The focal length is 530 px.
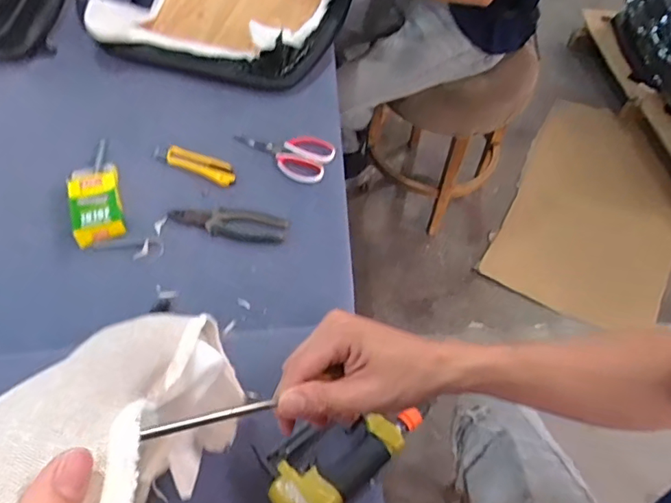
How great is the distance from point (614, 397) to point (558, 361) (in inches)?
2.20

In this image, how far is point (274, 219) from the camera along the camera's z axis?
870 millimetres

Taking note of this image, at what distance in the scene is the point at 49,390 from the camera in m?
0.28

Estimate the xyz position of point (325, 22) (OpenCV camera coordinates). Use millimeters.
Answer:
(-22, -500, 1157)

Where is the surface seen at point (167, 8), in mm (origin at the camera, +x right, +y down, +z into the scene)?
(-369, -535, 1168)

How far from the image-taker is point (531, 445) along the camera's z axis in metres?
0.67

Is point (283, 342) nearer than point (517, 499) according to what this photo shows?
No

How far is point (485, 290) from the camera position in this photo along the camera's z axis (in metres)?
1.70

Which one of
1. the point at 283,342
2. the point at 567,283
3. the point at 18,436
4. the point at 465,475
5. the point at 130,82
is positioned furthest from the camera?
the point at 567,283

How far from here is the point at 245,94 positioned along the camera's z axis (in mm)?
1059

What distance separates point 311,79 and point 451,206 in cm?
97.3

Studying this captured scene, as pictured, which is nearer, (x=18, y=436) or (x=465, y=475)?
(x=18, y=436)

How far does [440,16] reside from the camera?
4.493 feet

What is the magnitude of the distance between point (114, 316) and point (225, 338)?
0.558 ft

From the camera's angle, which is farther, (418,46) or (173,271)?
(418,46)

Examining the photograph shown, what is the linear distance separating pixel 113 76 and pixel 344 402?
0.96 metres

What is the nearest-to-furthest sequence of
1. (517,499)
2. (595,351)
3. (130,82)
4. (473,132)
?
(595,351)
(517,499)
(130,82)
(473,132)

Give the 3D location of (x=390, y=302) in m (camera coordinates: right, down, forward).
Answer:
(0.170, 0.157, 1.633)

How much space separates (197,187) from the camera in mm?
939

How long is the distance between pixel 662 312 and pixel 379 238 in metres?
1.12

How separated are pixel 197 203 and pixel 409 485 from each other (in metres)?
0.88

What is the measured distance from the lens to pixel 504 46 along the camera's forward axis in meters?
1.39

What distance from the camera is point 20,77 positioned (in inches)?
44.24
